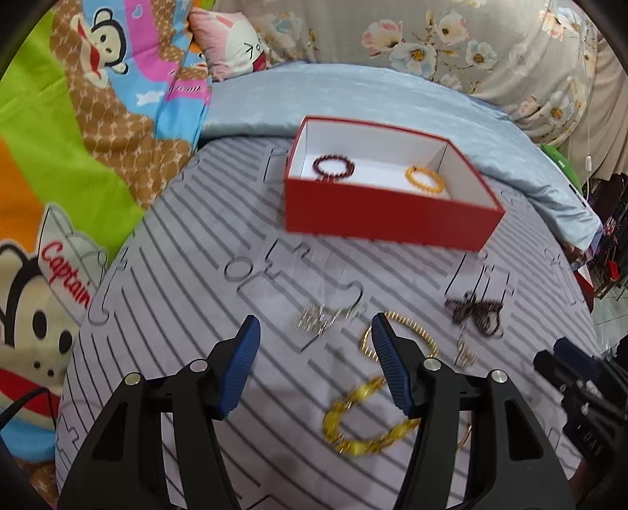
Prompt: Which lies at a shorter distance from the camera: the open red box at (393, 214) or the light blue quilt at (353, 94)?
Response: open red box

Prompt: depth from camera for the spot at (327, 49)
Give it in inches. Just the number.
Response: 31.5

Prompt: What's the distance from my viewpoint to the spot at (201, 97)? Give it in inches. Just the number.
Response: 15.9

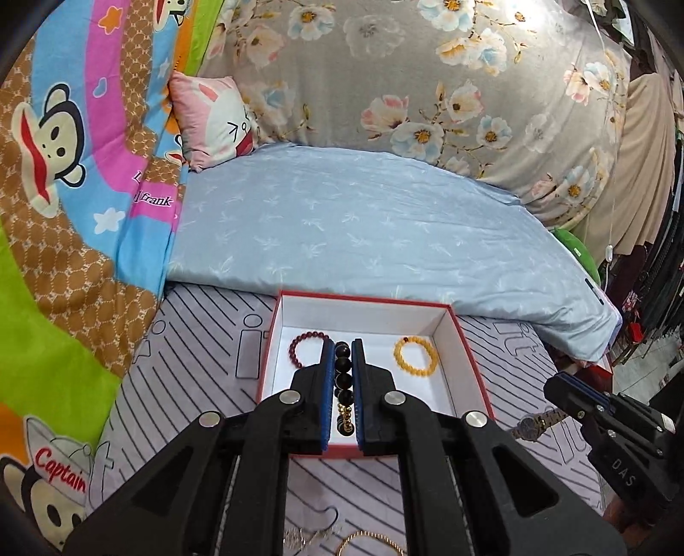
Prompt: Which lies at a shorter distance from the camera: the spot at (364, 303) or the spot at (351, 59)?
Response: spot at (364, 303)

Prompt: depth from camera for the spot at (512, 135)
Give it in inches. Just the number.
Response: 33.3

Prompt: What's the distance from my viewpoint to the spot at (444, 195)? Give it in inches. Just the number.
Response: 33.5

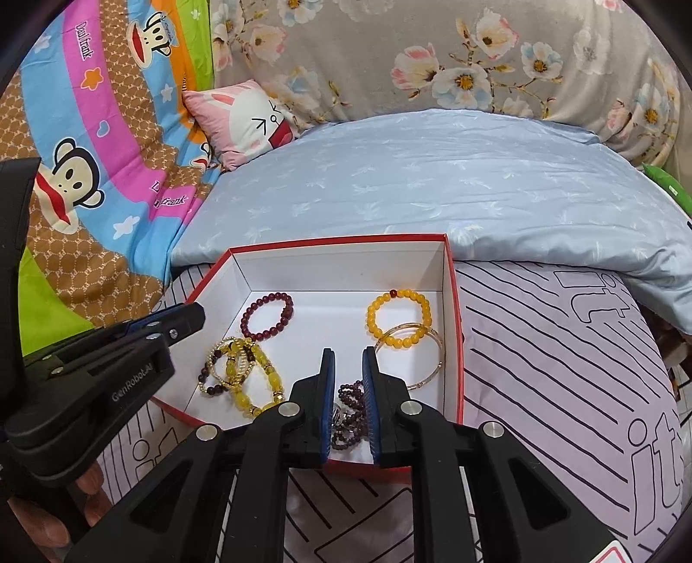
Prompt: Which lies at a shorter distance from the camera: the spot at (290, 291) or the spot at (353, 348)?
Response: spot at (353, 348)

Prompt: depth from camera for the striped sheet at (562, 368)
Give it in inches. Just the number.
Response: 6.3

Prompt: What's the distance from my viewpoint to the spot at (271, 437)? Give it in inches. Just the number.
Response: 2.5

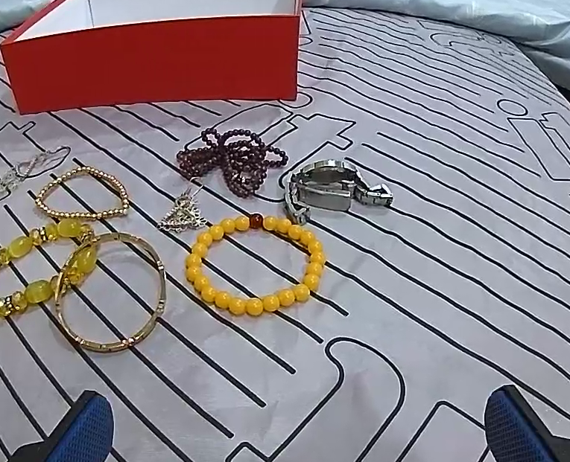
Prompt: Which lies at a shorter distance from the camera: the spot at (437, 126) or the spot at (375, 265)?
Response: spot at (375, 265)

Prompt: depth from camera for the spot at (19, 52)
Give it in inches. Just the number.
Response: 11.5

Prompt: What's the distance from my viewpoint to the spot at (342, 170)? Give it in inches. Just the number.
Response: 9.9

